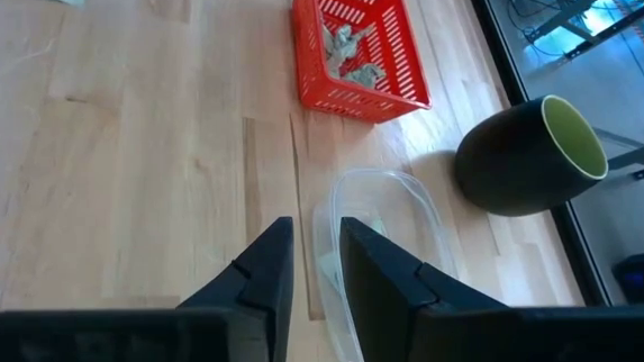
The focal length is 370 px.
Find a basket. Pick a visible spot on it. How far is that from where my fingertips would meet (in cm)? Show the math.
Where the fingertips would meet: at (325, 238), depth ≈ 10.9 cm
Basket: at (355, 0), depth ≈ 38.0 cm
Forward = object depth - fingertip depth = 38.0 - 10.9 = 27.1 cm
Right of the fingertips ≈ 5.8 cm
Down from the fingertips ≈ -20.0 cm
Straight-line distance = sqrt(forward^2 + right^2 + down^2) = sqrt(27.1^2 + 5.8^2 + (-20.0)^2) = 34.2 cm
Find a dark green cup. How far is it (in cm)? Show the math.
Pixel: (531, 159)
Edge pixels: (506, 110), (548, 209)
Apparent size = sqrt((548 - 506)^2 + (209 - 110)^2) = 108 px
Physical size ≈ 9.6 cm
Distance from the camera = focal length * physical size / apparent size = 370 * 9.6 / 108 = 32.9 cm
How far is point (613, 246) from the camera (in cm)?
217.7
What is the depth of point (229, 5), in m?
0.333
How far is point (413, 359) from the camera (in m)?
0.061
